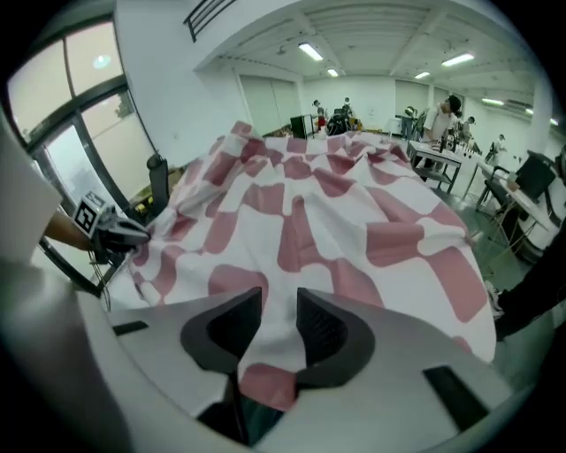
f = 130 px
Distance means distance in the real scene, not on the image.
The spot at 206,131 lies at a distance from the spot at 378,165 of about 3.1 metres.
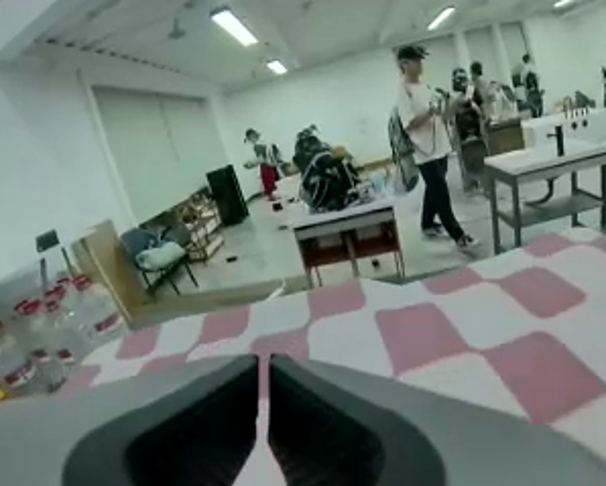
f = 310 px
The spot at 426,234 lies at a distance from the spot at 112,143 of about 3.8 metres.
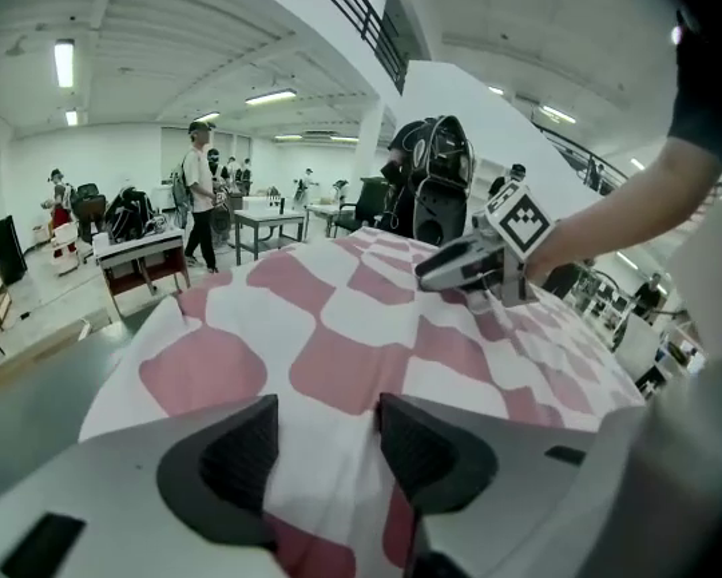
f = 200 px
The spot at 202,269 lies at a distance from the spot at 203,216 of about 0.7 metres.
